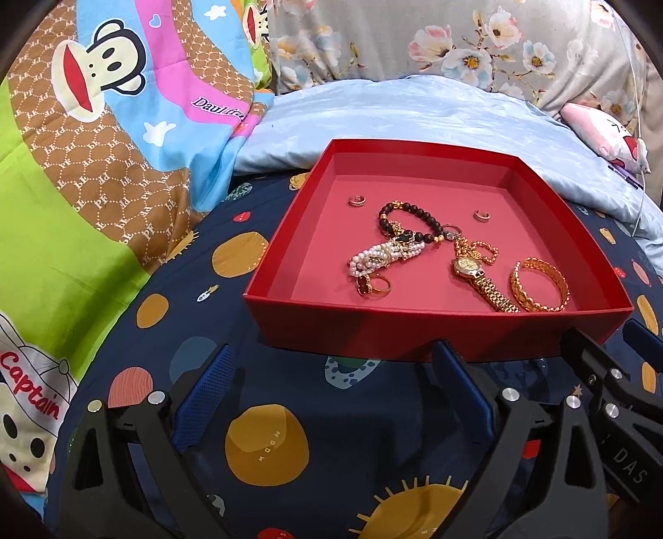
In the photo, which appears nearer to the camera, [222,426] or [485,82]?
[222,426]

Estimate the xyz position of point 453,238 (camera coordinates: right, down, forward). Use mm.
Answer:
(103, -27, 199)

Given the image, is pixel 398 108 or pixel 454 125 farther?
pixel 398 108

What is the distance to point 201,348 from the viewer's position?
14.7 cm

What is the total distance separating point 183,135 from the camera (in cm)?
29.2

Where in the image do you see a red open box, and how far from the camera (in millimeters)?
[456,336], 105 millimeters

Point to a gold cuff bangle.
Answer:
(539, 286)

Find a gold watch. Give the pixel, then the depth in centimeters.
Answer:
[477, 276], 16.1 centimeters

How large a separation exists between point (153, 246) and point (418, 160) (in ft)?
1.02

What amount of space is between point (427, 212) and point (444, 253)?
0.05 m

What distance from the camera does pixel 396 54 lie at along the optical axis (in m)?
0.71

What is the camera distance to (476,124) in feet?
1.32

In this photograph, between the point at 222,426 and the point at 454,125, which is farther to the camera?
the point at 454,125

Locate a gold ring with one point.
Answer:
(375, 286)

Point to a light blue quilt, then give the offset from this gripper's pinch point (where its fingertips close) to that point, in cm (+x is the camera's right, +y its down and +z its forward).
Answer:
(414, 120), offset (14.8, -30.1, 25.3)

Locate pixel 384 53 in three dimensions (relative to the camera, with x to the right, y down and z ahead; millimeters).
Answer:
(205, -841, 713)

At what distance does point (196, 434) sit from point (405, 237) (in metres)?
0.18

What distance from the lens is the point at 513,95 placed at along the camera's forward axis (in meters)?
0.67

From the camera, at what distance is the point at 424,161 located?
26.9 cm

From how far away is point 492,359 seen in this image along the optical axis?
0.12 m

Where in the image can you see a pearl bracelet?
[381,257]

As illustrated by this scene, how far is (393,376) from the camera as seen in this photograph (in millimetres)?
126

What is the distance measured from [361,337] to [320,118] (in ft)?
1.36
